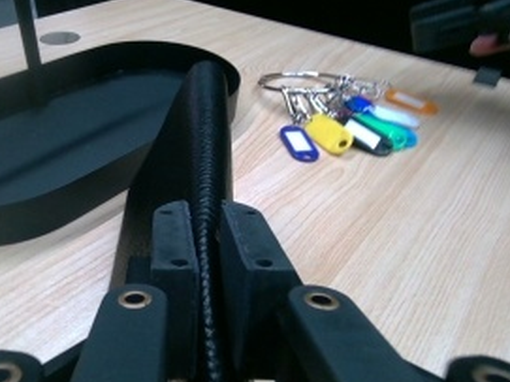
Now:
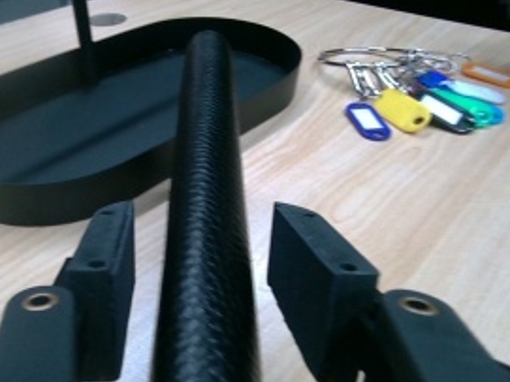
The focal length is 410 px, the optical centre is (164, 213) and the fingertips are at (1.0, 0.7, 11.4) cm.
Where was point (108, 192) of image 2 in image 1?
[51, 214]
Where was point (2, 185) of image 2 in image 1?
out of view
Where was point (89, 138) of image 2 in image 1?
[37, 158]
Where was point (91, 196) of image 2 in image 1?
[34, 218]
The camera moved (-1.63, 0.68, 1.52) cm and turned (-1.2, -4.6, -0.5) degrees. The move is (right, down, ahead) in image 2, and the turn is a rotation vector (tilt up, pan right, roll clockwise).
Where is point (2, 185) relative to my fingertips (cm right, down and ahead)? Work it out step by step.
In image 1: out of view, so can't triangulate
Estimated depth ≈ 21.2 cm
Right of the camera = (x − centre x) × depth ÷ focal length = (2 − 164) × 21.2 ÷ 410 = -8.4 cm
Down from the camera = (y − centre y) × depth ÷ focal length = (185 − 213) × 21.2 ÷ 410 = -1.4 cm
Offset = (right, down, depth) − fingertips = (-8.4, -1.4, 21.2) − (1.0, 0.7, 11.4) = (-9.4, -2.1, 9.8) cm
If I closed now, would that point be between the fingertips? no
